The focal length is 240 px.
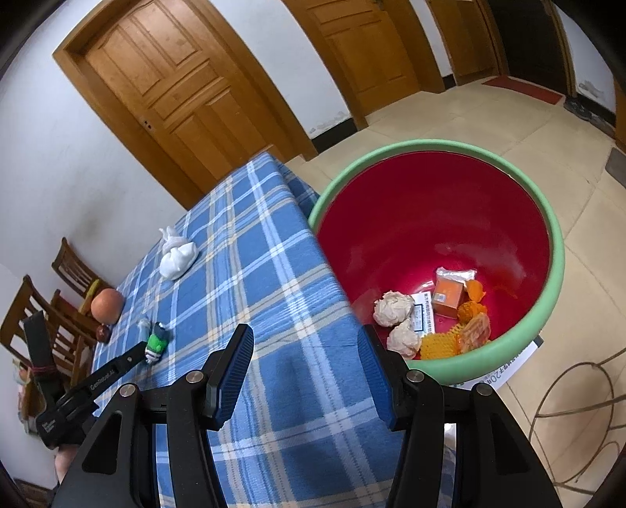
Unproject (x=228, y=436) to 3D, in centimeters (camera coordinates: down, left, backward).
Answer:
(11.7, 5.5, -13.1)

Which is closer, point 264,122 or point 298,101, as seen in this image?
point 298,101

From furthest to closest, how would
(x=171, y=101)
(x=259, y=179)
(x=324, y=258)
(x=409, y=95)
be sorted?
(x=409, y=95), (x=171, y=101), (x=259, y=179), (x=324, y=258)

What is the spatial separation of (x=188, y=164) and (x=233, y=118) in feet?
1.531

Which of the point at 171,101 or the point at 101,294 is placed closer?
the point at 101,294

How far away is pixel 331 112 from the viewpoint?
54.44 inches

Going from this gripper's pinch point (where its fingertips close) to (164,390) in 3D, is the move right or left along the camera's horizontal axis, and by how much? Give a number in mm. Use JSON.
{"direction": "left", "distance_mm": 54}

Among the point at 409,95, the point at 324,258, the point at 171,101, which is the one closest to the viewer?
the point at 324,258

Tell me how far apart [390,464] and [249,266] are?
19.5cm

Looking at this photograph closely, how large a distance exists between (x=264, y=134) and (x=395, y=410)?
1.822 metres

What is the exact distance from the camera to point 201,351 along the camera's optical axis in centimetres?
19.1

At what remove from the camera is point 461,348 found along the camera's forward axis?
0.826 feet

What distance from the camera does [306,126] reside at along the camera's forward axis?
1.406 meters

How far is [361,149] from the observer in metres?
1.348

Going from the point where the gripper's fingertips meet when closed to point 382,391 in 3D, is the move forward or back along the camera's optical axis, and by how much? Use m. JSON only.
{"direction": "back", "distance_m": 0.055}

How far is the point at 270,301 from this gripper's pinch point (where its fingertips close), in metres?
0.064

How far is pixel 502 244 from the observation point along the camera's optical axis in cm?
22.1

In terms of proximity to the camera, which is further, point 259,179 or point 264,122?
point 264,122

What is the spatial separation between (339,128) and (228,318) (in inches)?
64.93

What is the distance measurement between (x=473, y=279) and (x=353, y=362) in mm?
305

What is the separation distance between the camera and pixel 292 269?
0.193 meters

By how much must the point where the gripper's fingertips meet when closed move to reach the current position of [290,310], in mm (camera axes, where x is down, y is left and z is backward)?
(-6, 13, -41)

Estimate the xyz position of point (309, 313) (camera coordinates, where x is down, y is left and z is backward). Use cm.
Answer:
(3.1, -0.1, -16.1)

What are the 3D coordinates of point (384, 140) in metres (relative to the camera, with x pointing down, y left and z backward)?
(-0.792, -0.473, -1.301)

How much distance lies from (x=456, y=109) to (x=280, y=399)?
6.156 ft

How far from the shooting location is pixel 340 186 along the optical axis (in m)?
0.256

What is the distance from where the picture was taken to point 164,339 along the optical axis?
0.722 feet
